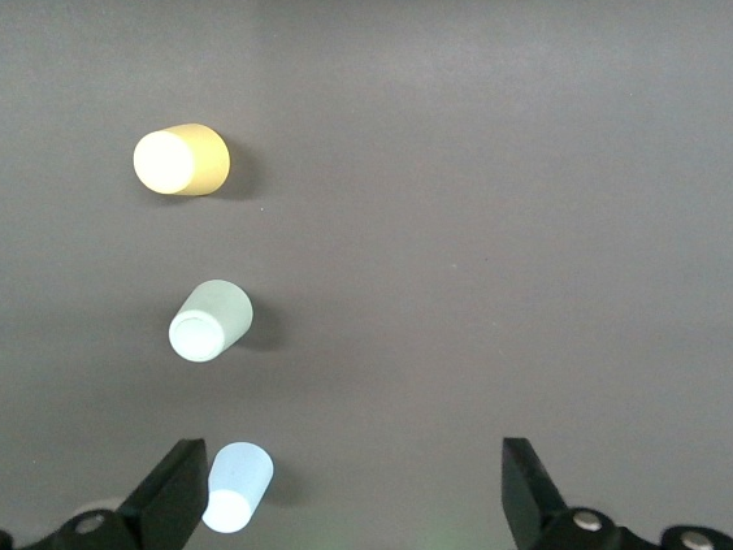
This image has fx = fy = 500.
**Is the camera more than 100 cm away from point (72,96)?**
no

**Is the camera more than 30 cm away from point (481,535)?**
yes

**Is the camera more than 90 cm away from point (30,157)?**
no

